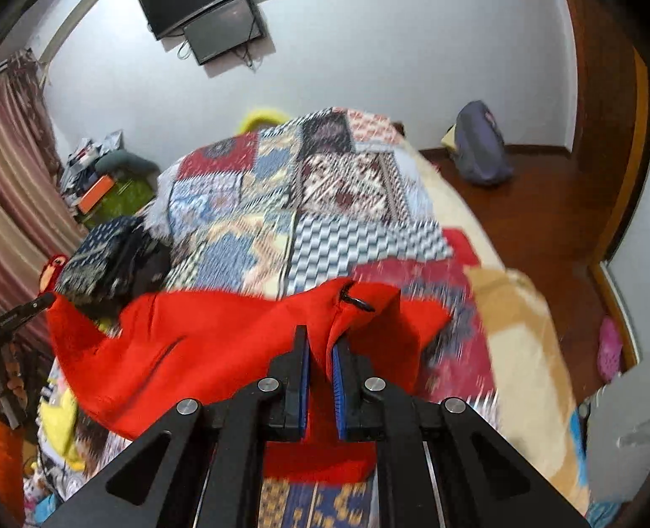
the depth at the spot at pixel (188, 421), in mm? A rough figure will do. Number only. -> 54
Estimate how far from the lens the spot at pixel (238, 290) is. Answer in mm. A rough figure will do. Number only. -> 362
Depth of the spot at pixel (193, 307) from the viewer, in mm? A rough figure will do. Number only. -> 334
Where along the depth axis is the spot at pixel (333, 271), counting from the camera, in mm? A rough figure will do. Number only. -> 368
